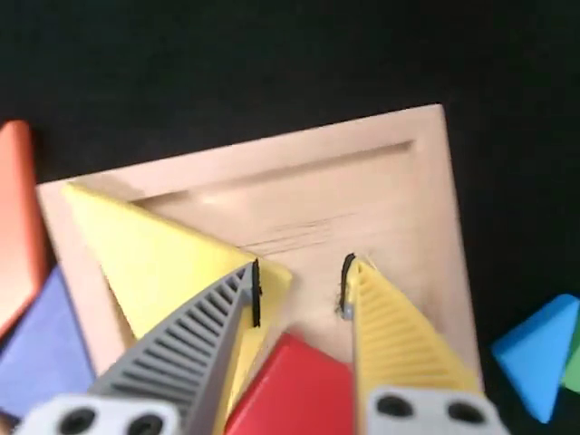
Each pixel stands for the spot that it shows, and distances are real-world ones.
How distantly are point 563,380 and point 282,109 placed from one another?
137mm

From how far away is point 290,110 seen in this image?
0.404ft

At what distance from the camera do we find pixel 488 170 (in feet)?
0.436

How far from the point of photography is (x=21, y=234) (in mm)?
117

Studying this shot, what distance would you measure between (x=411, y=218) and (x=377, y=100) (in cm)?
3.9

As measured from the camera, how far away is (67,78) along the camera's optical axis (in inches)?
4.54

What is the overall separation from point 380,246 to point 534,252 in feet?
0.177

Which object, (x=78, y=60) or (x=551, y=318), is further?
(x=551, y=318)

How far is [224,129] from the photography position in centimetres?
12.2

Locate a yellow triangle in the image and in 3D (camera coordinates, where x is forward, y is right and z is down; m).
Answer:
[146,263], at (0.119, -0.039, 0.015)

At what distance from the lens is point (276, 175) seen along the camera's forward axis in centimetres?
12.4

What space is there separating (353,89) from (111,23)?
0.071 m

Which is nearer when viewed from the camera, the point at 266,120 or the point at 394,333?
the point at 394,333

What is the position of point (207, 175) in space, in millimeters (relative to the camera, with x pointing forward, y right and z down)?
(119, -21, -11)

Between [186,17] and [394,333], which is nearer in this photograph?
[394,333]

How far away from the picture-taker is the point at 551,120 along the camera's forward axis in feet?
0.436

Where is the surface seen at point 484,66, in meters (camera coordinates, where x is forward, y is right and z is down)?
(0.128, 0.063, -0.045)

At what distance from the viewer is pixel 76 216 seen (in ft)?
0.376
